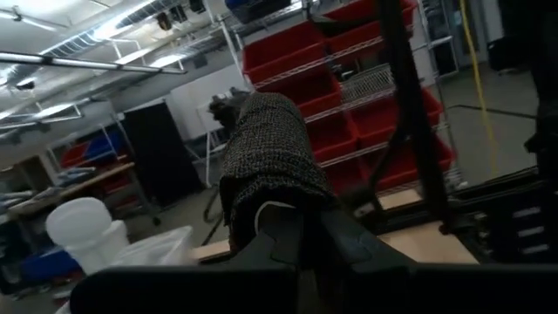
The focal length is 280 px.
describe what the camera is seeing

A tilted, slightly blurry view of a workshop-like room, with a dark textured sleeve-like object in front of the gripper, bins on wire shelves, white containers at lower left and ceiling lights overhead.

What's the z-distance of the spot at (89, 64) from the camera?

411.2 centimeters

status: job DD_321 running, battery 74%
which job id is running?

The running job is DD_321.

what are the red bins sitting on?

The red bins are sitting on a wire shelving rack.

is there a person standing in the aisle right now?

No, there's no person visible in the view.

